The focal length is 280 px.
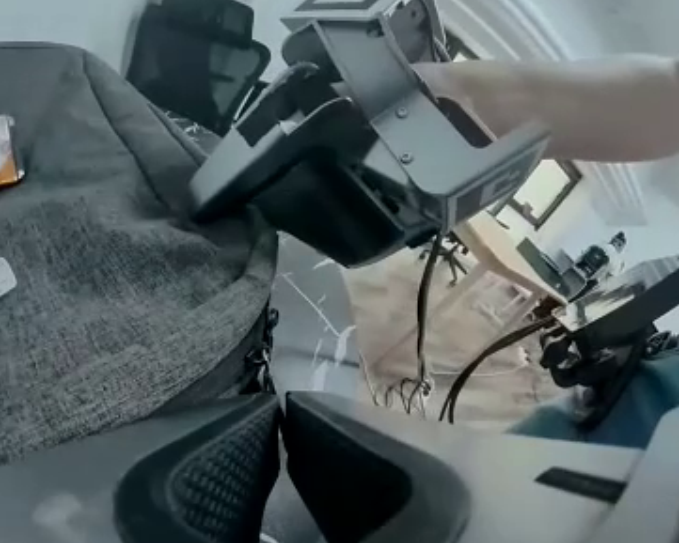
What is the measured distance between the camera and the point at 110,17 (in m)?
0.665

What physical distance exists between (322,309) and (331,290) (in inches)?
1.44

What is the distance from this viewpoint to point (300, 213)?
0.161m

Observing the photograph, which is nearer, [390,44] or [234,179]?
[390,44]

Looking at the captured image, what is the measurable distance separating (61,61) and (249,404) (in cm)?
37.6

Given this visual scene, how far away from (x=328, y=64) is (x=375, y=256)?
0.360 feet

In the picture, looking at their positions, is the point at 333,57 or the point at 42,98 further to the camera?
the point at 42,98

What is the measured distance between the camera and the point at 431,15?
147 millimetres

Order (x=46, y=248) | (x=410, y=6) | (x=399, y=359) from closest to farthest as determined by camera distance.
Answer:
1. (x=46, y=248)
2. (x=410, y=6)
3. (x=399, y=359)

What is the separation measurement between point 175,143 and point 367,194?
145mm

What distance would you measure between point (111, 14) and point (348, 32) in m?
1.440

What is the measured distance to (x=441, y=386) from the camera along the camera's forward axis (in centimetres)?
164.0

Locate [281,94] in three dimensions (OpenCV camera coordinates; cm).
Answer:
(-2.7, -9.1, 12.8)

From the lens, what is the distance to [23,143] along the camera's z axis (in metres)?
0.124

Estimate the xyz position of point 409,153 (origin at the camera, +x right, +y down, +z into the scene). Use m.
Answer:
(0.030, -0.048, 0.113)

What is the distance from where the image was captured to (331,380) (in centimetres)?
24.3

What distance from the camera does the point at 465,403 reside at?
1735 millimetres

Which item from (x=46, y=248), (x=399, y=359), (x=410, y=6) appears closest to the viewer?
(x=46, y=248)

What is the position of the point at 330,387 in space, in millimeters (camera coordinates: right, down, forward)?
(-6, 100, 237)

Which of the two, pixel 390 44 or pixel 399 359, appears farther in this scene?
pixel 399 359

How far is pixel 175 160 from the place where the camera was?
0.163 metres

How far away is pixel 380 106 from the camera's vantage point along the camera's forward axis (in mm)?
116

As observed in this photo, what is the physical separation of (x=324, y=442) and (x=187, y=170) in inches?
6.91
